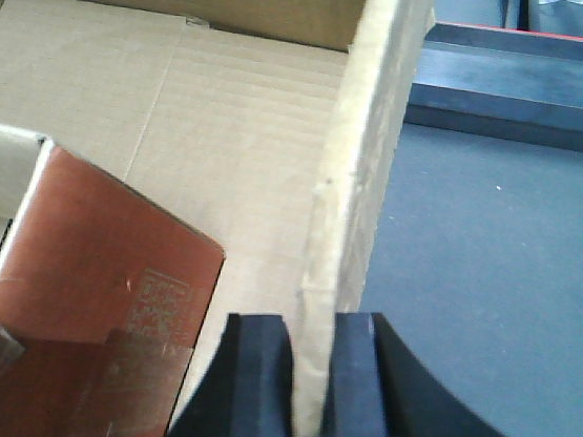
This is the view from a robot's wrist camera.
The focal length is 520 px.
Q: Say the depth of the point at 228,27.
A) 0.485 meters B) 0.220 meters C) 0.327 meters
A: C
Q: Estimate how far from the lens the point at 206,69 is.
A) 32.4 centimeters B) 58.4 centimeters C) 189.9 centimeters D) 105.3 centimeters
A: A
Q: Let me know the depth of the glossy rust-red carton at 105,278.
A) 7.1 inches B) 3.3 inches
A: A
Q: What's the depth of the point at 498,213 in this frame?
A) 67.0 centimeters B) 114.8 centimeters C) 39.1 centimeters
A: A
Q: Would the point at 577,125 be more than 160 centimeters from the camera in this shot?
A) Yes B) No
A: B
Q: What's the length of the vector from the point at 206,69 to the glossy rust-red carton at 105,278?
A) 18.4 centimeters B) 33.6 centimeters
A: A
